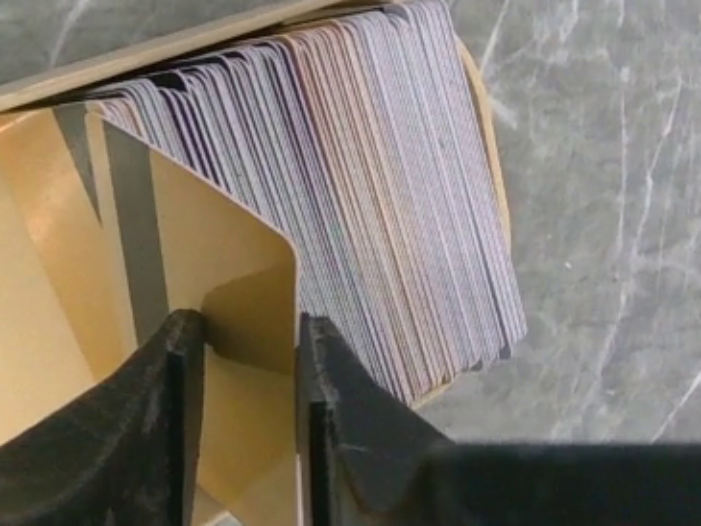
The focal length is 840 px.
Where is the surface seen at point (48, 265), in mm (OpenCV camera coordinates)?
(-65, 1, 175)

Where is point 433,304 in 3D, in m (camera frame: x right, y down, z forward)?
(0.017, 0.009, 0.184)

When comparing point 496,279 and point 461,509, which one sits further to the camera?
point 496,279

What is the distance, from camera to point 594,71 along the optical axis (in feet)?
0.96

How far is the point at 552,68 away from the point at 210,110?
16.7 cm

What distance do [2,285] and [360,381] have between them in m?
0.11

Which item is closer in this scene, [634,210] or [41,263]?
[41,263]

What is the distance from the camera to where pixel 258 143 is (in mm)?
152

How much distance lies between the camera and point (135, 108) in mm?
138

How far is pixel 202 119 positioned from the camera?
144mm

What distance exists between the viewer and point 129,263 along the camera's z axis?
143 millimetres

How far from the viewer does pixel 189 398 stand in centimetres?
13.4

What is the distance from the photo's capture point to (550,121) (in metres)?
0.28

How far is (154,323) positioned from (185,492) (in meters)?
0.03

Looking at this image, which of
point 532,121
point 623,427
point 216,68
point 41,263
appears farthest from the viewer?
point 623,427

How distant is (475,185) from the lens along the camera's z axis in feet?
0.62

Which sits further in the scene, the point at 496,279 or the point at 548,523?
the point at 496,279

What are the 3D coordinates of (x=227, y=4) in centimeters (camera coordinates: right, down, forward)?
(-3.2, -6.6, 20.9)

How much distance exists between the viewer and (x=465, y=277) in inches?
7.49

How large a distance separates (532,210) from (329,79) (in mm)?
142

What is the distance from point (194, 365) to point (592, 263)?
0.20m

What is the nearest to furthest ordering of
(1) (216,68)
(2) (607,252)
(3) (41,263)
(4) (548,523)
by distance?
1. (4) (548,523)
2. (1) (216,68)
3. (3) (41,263)
4. (2) (607,252)

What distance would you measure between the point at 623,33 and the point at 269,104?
0.618 feet
